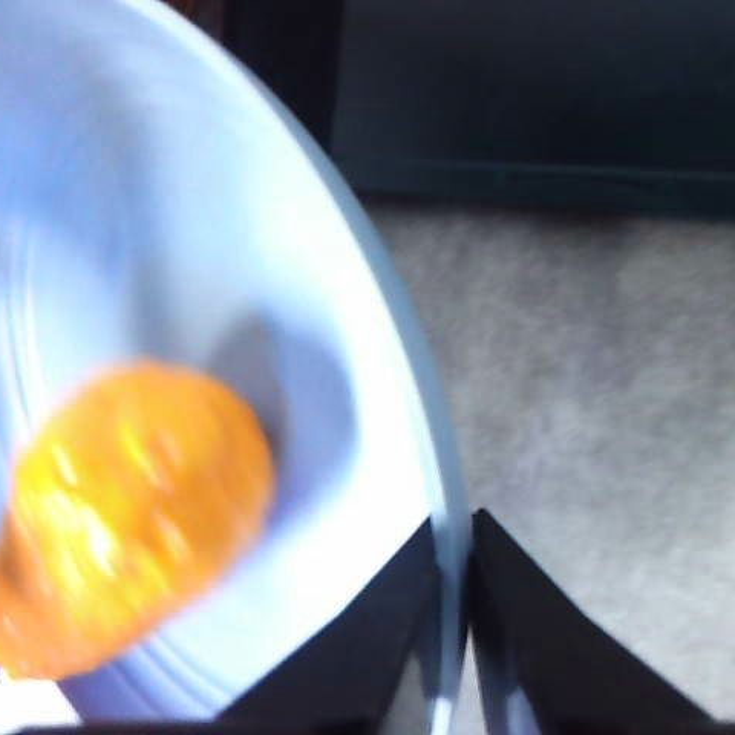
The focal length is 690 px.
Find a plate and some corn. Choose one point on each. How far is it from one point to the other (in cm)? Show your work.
Plate: at (138, 228), depth ~ 15.0 cm
Corn: at (123, 512), depth ~ 13.5 cm
Gap in the image plane ~ 5.8 cm
Depth gap = 15.0 - 13.5 = 1.5 cm
Straight-line distance = sqrt(gap in the image plane**2 + depth gap**2) = sqrt(5.8**2 + 1.5**2) = 6.0 cm
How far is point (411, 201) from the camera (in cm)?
23.2
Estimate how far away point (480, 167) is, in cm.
21.2
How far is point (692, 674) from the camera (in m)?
0.19
